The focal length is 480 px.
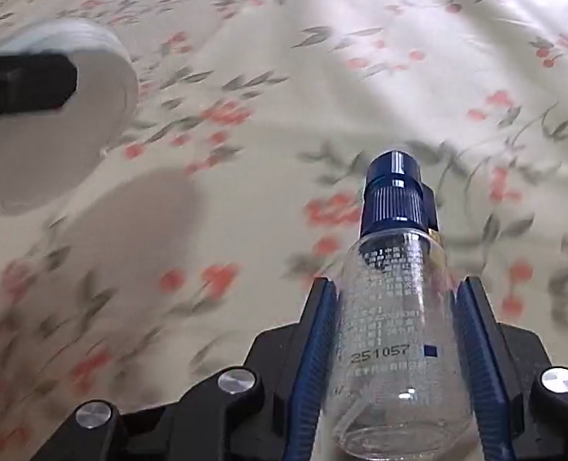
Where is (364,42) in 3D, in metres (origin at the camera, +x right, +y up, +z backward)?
(0.047, 0.116, -0.274)

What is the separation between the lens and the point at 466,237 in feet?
0.591

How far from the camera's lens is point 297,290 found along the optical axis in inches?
7.16

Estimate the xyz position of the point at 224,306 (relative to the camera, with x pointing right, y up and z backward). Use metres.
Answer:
(-0.024, -0.030, -0.183)

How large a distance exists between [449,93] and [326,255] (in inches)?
4.59

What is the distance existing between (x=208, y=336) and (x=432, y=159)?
0.123 meters

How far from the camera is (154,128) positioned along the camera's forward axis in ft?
0.847

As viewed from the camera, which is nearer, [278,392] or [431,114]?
[278,392]

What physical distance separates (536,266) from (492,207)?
0.109 ft

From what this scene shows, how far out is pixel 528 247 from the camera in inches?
6.69

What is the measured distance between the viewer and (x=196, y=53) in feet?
0.984

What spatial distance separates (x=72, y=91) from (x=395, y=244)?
4.27 inches

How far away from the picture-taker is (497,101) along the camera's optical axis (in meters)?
0.223

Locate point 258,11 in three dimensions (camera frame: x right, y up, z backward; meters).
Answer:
(-0.023, 0.156, -0.321)

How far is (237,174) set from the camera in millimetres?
225

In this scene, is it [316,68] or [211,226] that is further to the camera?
[316,68]

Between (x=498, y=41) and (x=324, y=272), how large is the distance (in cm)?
18.8

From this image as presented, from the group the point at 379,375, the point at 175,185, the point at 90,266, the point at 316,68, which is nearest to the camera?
the point at 379,375

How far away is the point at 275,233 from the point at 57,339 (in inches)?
4.22

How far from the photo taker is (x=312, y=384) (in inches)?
3.51

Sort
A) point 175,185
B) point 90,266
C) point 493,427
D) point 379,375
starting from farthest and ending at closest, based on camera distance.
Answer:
point 175,185, point 90,266, point 379,375, point 493,427

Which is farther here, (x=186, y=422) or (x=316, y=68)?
(x=316, y=68)

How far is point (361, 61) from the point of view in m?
0.262
